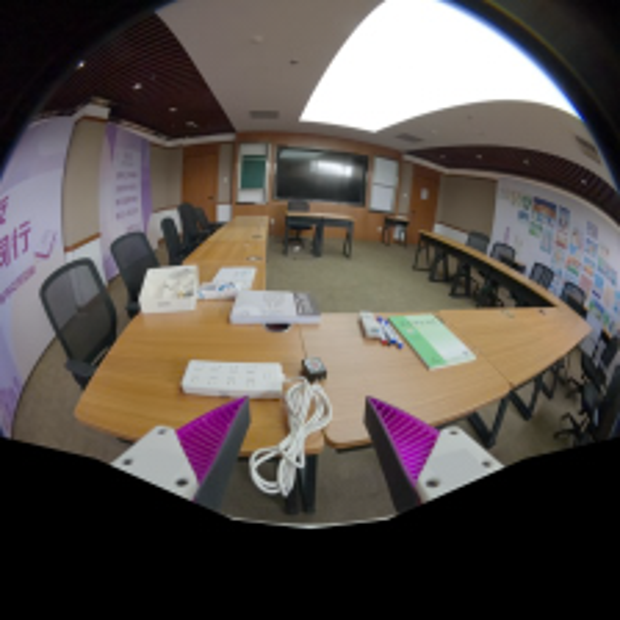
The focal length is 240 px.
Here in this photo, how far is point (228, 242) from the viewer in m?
1.742

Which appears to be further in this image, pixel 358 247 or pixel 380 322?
pixel 358 247

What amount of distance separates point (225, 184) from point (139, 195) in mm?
2281

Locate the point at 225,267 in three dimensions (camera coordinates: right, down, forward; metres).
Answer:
(-0.443, -0.219, 1.203)

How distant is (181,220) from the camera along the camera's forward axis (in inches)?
93.62

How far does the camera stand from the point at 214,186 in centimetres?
501.0

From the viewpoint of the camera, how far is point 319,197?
17.906 ft

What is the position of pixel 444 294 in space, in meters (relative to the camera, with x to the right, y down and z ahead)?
(2.027, -0.216, 3.274)

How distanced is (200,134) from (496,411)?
22.406ft

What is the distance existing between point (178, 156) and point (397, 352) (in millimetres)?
6404

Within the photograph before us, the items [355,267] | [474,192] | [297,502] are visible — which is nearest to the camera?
[297,502]

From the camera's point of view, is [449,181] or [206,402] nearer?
[206,402]

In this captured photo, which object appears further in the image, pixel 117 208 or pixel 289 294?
pixel 117 208

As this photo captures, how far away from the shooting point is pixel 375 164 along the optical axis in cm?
527.3

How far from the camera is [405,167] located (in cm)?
544.6

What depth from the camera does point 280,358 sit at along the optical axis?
0.607 meters

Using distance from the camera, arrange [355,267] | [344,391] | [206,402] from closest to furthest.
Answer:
[206,402], [344,391], [355,267]

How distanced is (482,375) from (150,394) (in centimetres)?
88.7

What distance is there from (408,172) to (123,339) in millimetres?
7090

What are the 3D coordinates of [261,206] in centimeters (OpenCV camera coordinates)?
(-116.8, -246.2, 536.6)

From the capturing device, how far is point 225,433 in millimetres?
102

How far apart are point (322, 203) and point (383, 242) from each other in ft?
6.441

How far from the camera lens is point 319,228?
13.249 feet
